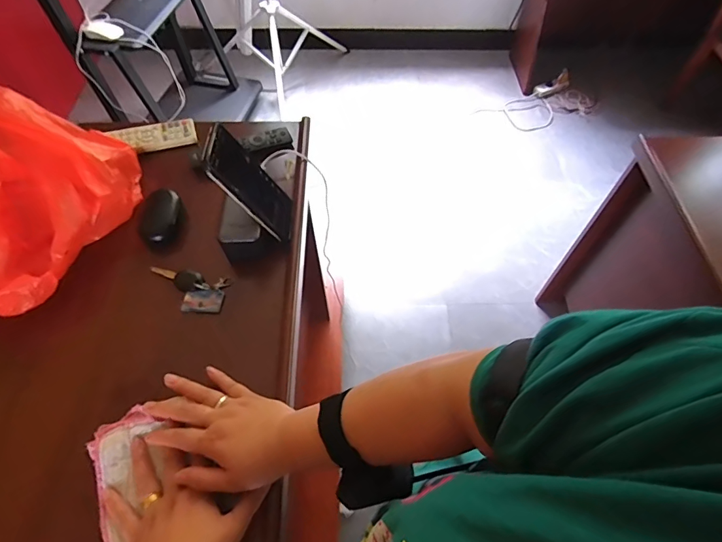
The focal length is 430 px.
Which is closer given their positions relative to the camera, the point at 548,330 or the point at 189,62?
the point at 548,330

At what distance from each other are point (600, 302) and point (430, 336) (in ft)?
1.745

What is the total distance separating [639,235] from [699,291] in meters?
0.164

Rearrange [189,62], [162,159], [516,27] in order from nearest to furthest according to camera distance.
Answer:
[162,159] < [189,62] < [516,27]

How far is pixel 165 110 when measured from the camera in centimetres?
161.9

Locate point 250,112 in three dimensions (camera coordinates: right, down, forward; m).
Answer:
(-0.508, -0.727, 1.982)

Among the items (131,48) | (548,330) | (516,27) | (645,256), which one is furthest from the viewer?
(516,27)

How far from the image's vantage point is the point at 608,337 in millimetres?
226

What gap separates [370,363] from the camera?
1439 mm

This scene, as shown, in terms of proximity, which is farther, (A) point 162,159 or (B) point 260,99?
(B) point 260,99

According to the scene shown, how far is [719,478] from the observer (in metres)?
0.158

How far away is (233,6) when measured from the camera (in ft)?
6.980

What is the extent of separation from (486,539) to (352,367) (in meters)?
1.101

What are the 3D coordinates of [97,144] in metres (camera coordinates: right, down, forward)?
(-0.354, -0.170, 0.584)

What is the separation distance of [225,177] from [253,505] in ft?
1.146

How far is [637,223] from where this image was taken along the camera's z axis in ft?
2.864

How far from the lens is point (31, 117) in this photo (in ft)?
1.831

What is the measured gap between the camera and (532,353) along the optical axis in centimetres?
26.6

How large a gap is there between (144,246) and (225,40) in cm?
188.7

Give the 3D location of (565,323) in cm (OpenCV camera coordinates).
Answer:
(13.0, 3.3, 26.7)

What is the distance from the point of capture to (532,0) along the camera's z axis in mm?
2124

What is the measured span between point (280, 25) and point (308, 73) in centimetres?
30.2
